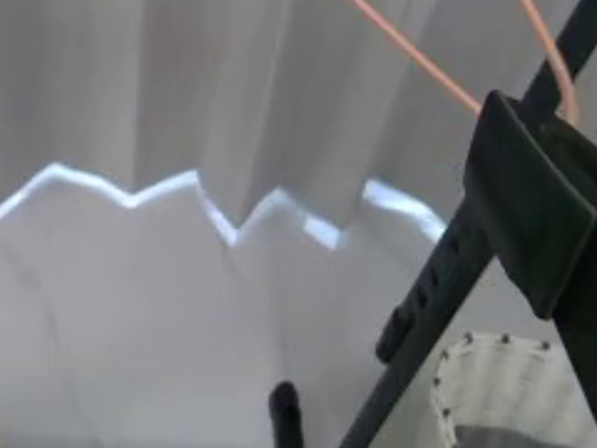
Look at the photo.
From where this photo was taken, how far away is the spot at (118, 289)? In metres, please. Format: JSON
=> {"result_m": 1.28}
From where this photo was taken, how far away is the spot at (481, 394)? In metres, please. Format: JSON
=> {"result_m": 0.91}
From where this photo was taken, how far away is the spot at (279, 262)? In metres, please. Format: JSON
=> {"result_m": 1.38}
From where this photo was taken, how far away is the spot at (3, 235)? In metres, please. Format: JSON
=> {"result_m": 1.28}
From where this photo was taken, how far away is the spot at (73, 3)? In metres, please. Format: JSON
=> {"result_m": 1.09}
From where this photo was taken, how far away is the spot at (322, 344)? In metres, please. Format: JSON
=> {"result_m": 1.30}
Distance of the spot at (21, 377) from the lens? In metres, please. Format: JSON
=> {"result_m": 1.15}
